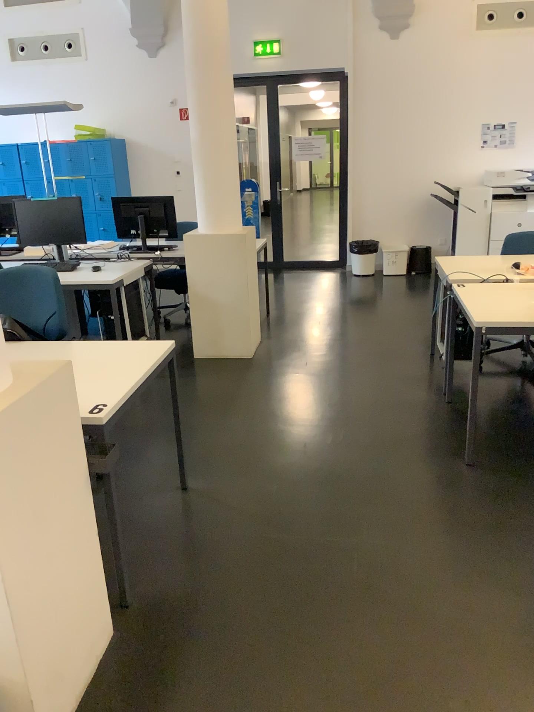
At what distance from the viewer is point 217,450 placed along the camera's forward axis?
314 centimetres

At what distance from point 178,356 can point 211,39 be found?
2.25 metres

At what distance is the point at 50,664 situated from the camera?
1.56 metres

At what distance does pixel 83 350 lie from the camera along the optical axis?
2465 millimetres

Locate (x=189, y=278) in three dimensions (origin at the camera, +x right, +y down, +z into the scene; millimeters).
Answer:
(-582, -532, 4492)

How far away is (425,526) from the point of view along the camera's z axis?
243cm

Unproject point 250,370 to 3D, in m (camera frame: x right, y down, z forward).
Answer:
(-0.11, 0.16, 4.30)

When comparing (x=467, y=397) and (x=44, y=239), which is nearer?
(x=467, y=397)

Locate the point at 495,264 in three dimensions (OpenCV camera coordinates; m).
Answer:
(1.46, -0.53, 3.77)

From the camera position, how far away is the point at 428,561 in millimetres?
2221

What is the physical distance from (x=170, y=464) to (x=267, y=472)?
1.68 ft

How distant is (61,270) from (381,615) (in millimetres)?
3225

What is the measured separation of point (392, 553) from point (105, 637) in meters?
1.08

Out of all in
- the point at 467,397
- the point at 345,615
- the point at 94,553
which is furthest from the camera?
the point at 467,397

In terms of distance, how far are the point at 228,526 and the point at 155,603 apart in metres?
0.50

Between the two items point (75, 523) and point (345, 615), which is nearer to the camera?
point (75, 523)

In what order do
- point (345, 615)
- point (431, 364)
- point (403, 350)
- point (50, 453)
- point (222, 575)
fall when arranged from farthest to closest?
point (403, 350), point (431, 364), point (222, 575), point (345, 615), point (50, 453)

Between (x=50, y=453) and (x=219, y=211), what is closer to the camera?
(x=50, y=453)

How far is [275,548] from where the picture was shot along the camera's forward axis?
234 centimetres

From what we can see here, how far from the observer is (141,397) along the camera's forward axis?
3896 mm

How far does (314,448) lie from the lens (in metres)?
3.12

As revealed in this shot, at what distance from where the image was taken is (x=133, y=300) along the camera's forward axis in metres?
4.55

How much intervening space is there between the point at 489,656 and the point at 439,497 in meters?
0.87
